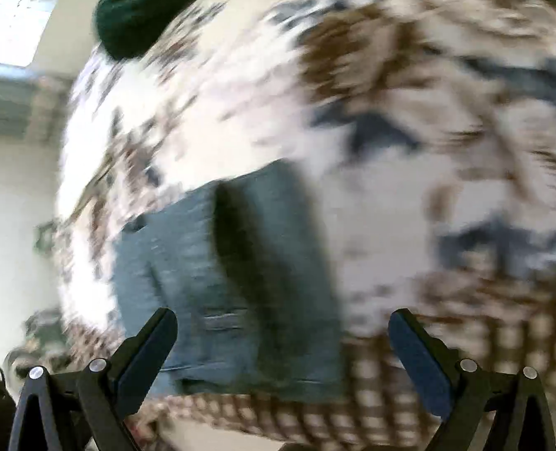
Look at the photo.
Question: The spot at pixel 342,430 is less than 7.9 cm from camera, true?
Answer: no

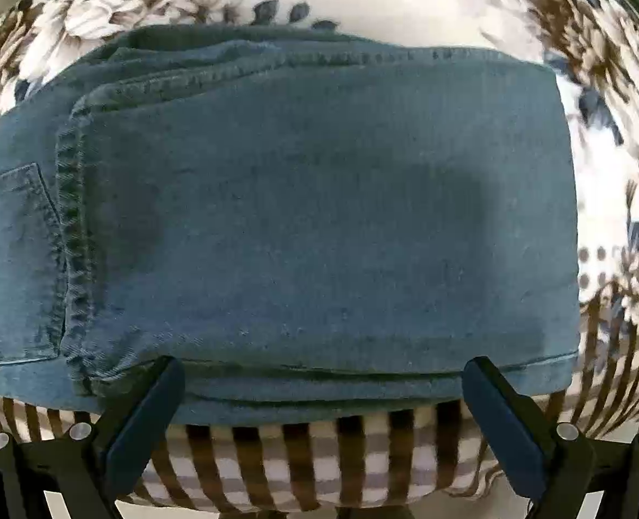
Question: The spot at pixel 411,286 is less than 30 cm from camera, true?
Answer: yes

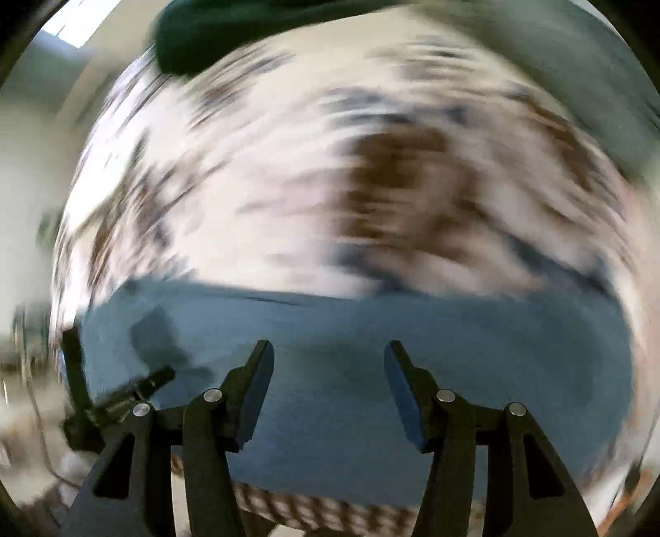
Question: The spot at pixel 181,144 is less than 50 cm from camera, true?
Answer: yes

